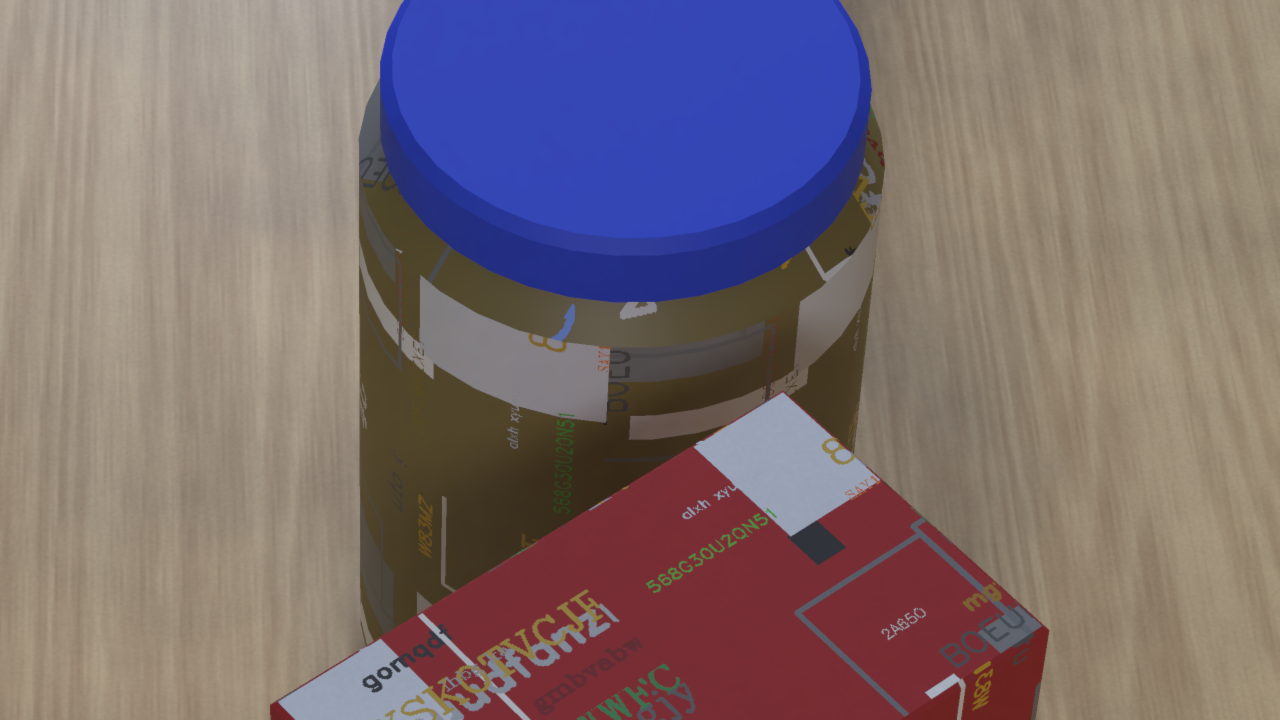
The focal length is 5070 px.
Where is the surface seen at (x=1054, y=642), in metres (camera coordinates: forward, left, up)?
(0.943, -0.077, -0.053)

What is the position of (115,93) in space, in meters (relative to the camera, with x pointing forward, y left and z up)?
(1.029, 0.107, 0.054)

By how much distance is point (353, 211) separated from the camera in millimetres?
1010

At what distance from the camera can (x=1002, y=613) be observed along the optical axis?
730mm

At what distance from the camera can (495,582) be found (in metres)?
0.731

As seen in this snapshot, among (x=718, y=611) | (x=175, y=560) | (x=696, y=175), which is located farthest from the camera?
(x=175, y=560)

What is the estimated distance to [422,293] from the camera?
2.724 ft

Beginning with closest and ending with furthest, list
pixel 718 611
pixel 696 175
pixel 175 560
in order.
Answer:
pixel 718 611 < pixel 696 175 < pixel 175 560

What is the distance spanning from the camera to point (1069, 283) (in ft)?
3.296

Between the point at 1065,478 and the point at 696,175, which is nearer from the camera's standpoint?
the point at 696,175

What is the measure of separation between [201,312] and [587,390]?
0.594ft

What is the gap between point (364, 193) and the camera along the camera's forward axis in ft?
2.757

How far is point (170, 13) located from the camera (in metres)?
1.045

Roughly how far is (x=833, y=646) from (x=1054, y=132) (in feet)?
1.065

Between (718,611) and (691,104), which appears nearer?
(718,611)

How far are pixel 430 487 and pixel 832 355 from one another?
7.3 cm

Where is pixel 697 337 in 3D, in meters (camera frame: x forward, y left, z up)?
(0.820, -0.009, 0.004)

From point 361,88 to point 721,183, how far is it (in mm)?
229

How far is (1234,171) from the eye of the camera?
1.027 meters

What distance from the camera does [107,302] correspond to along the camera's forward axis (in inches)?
39.02

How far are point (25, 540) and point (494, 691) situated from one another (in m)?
0.252

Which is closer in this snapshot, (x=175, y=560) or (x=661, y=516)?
(x=661, y=516)

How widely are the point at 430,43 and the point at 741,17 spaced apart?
0.052 m
